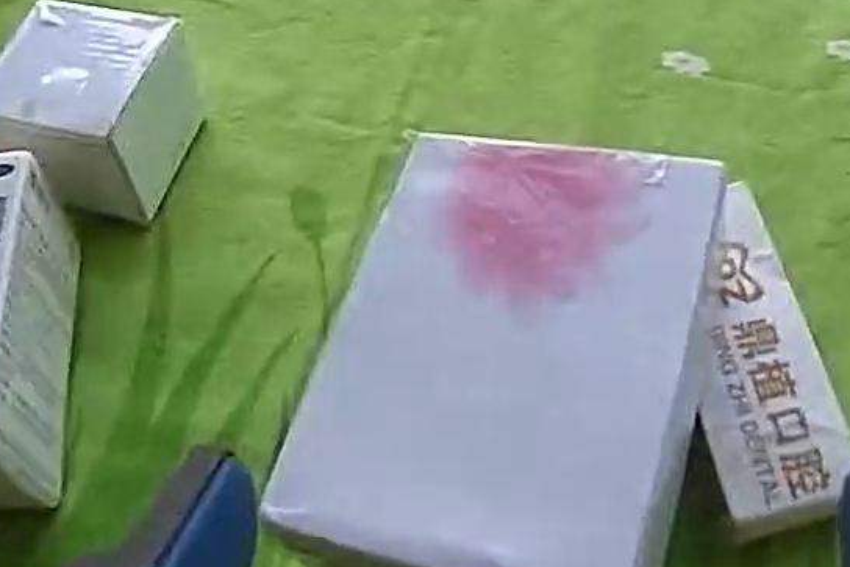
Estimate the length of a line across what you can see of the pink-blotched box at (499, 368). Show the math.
Physical size: about 6.7 cm
Endpoints: (329, 330), (693, 413)
Size in pixels = sqrt((693 - 329)^2 + (413 - 330)^2) = 373 px
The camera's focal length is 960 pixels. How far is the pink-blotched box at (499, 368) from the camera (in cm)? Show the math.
Depth = focal length * physical size / size in pixels = 960 * 6.7 / 373 = 17.2 cm
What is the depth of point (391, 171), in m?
0.238
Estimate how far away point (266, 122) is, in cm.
24.5
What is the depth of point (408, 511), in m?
0.149
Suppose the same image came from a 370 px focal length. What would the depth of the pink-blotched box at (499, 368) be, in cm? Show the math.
Depth = focal length * physical size / size in pixels = 370 * 6.7 / 373 = 6.6 cm
